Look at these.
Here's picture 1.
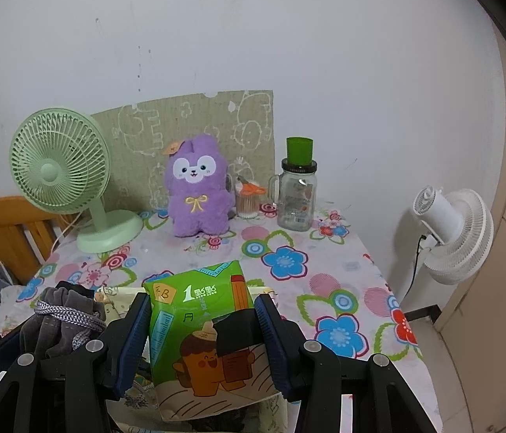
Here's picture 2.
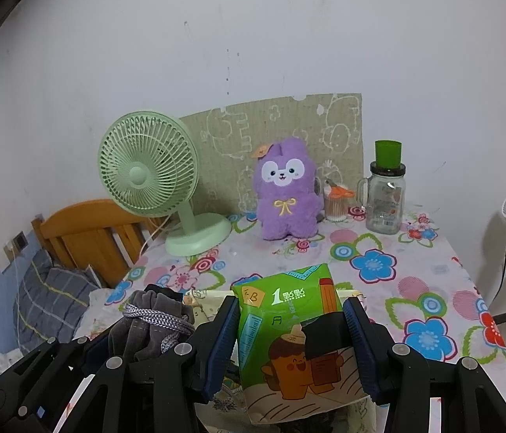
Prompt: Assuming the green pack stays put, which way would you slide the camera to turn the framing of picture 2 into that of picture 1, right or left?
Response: Right

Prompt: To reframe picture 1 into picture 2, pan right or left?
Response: Left

